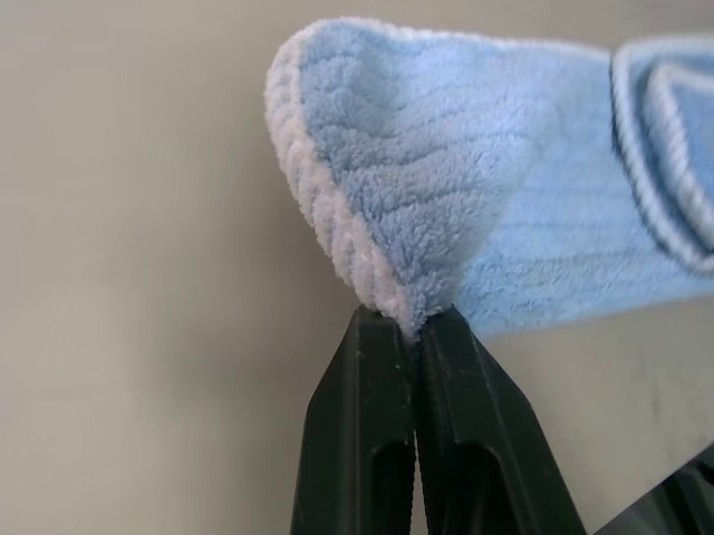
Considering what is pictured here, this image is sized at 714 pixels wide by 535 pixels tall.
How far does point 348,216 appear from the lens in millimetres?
82

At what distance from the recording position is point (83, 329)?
0.12 m

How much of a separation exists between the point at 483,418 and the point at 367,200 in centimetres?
4.7

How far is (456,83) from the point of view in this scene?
0.12 meters

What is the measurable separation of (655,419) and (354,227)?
16.9 centimetres

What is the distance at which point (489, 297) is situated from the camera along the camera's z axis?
105 millimetres

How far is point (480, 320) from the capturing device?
0.11 m

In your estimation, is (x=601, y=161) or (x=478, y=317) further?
(x=601, y=161)

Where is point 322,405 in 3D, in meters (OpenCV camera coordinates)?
(-0.005, 0.020, 0.065)

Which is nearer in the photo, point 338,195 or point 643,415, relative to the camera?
point 338,195

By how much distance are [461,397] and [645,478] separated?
0.527ft

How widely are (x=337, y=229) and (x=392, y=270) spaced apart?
0.01 m

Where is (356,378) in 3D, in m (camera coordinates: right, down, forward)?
(0.000, 0.016, 0.066)

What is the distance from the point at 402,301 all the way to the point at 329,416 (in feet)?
0.08

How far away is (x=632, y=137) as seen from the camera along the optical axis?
0.525 feet

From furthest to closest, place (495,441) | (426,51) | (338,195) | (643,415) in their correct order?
1. (643,415)
2. (426,51)
3. (338,195)
4. (495,441)

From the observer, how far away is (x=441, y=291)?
77 millimetres

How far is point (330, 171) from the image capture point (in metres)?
0.09

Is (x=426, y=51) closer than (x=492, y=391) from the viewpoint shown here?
No

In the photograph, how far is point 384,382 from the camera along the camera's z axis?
0.07 meters

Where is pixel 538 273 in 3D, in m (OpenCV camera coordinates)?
(0.048, 0.001, 0.116)

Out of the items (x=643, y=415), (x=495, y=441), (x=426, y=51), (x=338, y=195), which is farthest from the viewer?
(x=643, y=415)
